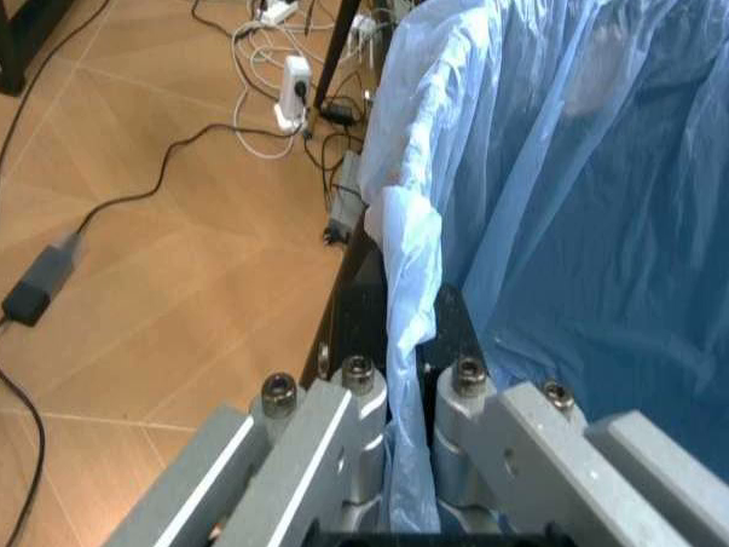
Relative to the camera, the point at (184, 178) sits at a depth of 102.8 cm.
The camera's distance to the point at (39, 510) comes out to 61.3 cm.
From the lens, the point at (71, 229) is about 85.8 cm away.
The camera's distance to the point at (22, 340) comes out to 71.9 cm.
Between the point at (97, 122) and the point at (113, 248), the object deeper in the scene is the point at (97, 122).
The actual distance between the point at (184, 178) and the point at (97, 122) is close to 25.9 cm.
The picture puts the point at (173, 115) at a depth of 112.8 cm.
